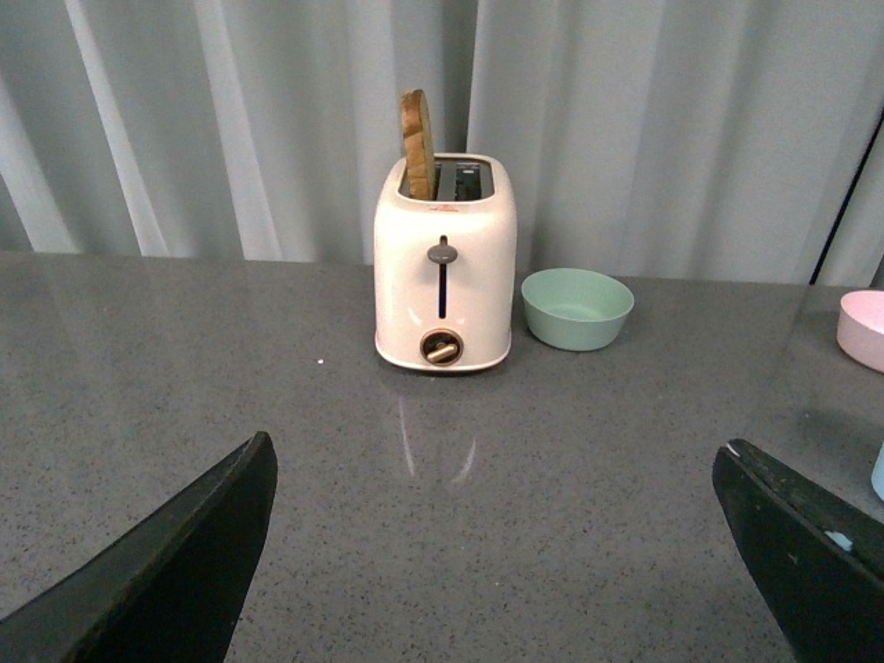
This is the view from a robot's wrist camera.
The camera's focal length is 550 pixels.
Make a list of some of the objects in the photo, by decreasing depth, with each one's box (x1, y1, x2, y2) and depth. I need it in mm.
1. green bowl: [521, 268, 634, 351], 651 mm
2. bread slice: [401, 90, 435, 200], 485 mm
3. cream toaster: [373, 153, 517, 372], 458 mm

